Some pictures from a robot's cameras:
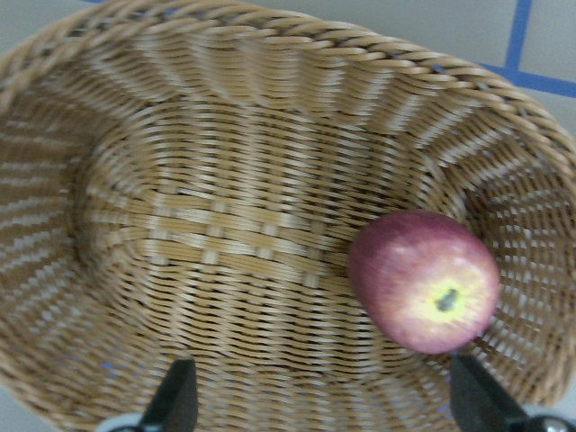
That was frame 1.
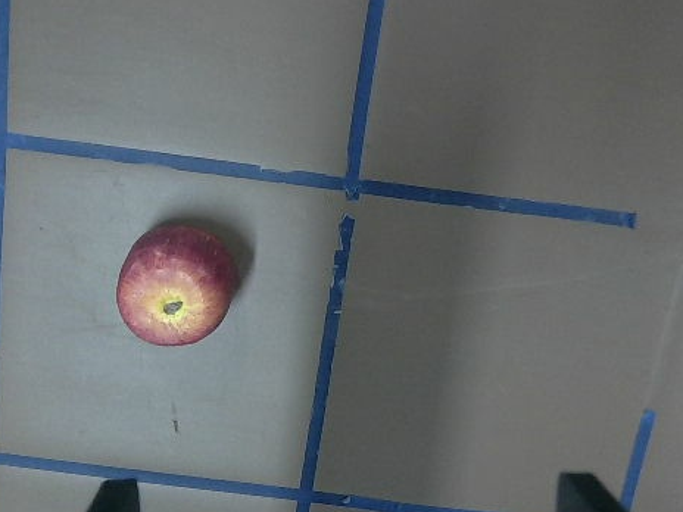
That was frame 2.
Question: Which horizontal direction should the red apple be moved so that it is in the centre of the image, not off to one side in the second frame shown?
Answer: right

